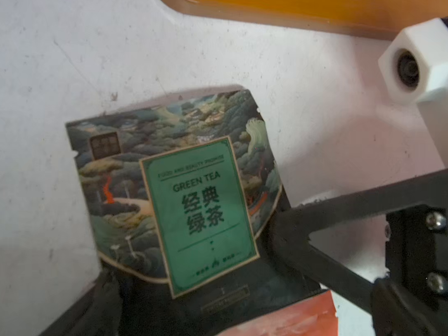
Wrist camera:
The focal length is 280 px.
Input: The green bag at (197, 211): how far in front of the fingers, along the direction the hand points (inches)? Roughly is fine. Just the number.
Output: 1
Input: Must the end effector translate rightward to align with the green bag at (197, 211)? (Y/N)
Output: N
